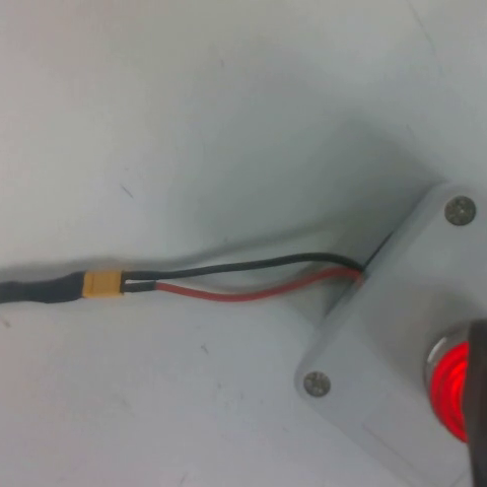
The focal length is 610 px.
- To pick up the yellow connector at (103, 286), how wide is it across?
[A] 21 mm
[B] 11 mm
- B
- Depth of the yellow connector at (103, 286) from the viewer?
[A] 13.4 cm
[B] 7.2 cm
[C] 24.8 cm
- C
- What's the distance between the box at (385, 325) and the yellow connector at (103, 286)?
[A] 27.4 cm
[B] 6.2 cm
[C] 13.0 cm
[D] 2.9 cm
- C
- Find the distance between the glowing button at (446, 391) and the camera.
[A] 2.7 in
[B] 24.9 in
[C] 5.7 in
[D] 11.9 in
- C
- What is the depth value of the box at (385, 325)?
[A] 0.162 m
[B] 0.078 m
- A
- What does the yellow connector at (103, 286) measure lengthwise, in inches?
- 0.6 in
